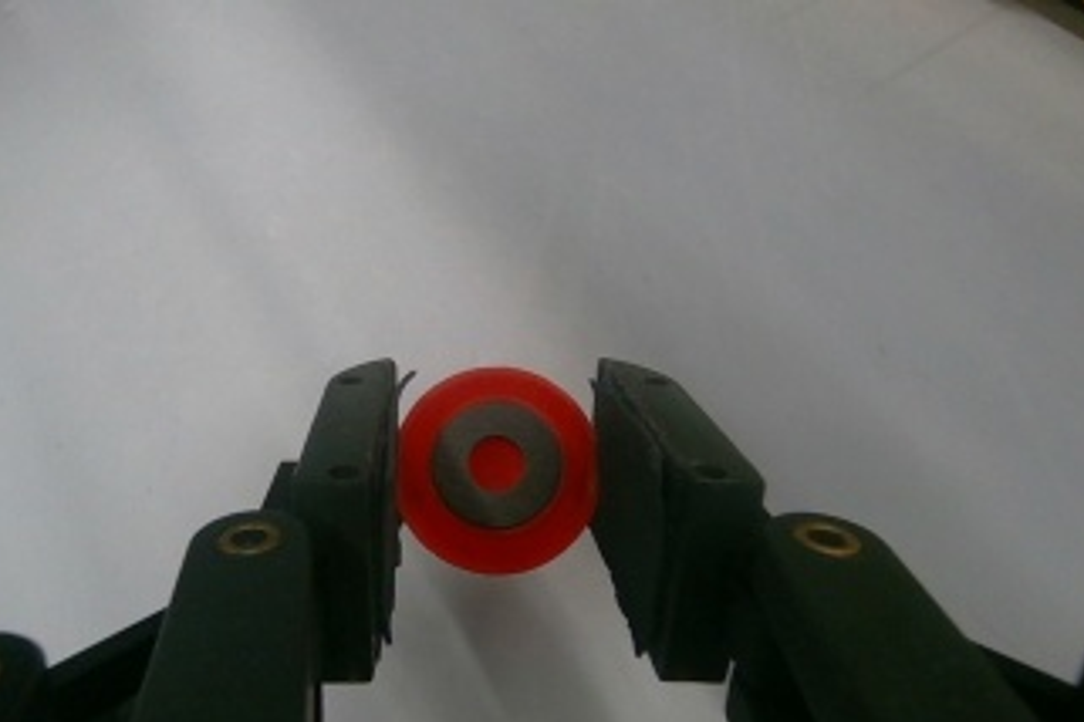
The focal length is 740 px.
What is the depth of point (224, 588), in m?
0.062
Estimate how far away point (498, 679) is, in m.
0.121
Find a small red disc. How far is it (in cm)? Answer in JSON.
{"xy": [494, 504], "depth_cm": 9.2}
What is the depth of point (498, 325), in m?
0.151
